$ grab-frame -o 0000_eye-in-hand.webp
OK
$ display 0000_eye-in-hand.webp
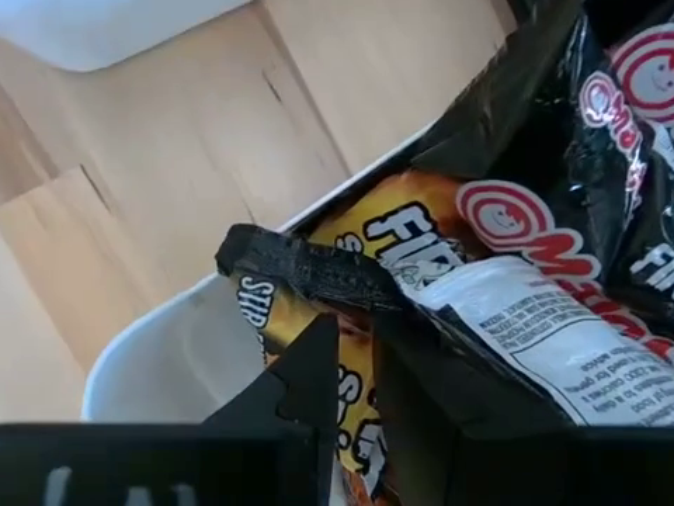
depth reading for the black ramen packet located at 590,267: 105 mm
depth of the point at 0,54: 154 mm
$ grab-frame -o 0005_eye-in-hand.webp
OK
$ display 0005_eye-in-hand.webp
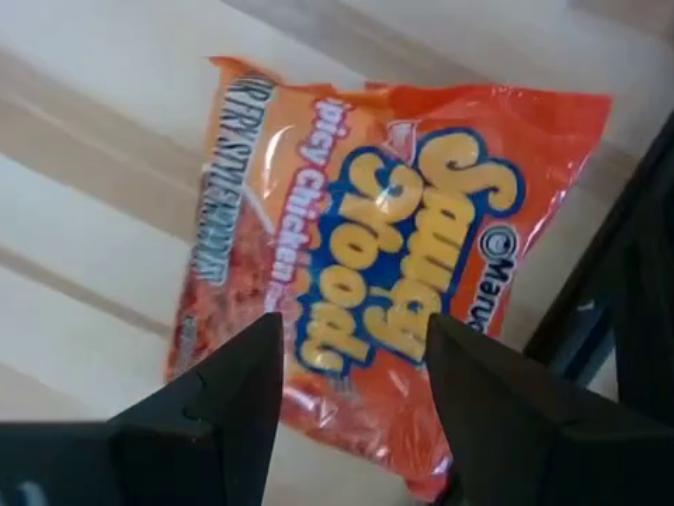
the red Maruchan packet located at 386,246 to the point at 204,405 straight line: 88 mm
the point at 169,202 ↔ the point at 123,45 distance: 60 mm
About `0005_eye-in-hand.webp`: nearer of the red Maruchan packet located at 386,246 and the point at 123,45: the red Maruchan packet located at 386,246
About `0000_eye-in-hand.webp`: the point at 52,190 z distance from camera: 161 mm
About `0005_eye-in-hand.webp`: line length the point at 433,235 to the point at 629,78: 105 mm
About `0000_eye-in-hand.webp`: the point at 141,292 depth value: 169 mm
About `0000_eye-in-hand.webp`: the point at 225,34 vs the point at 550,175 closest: the point at 550,175
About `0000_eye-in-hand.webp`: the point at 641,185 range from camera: 105 mm
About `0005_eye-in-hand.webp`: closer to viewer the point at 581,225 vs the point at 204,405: the point at 204,405
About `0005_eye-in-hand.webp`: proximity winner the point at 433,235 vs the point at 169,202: the point at 433,235
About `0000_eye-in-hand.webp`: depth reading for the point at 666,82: 106 mm
